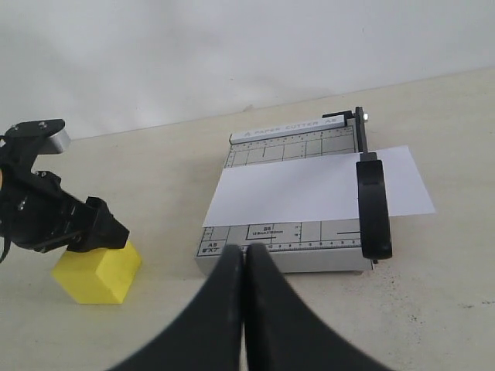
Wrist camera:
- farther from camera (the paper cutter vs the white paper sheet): The white paper sheet
